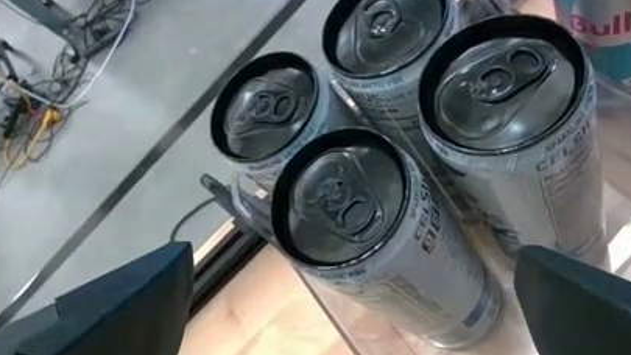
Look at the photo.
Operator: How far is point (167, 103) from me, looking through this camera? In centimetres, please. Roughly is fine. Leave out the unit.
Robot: 202
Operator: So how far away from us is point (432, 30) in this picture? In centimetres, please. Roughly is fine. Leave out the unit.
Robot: 20
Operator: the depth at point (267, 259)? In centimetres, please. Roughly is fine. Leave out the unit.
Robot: 38
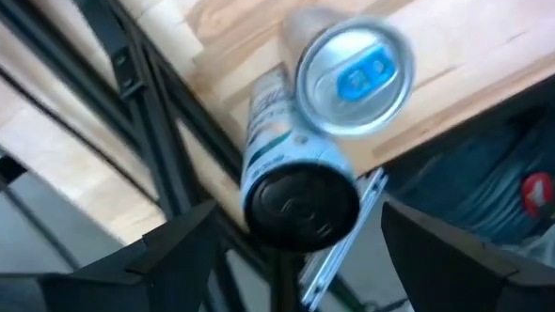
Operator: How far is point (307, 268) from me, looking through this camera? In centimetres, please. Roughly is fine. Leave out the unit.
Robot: 26
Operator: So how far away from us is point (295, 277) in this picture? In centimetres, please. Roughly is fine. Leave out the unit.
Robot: 25
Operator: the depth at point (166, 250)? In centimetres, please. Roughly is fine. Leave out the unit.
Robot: 6
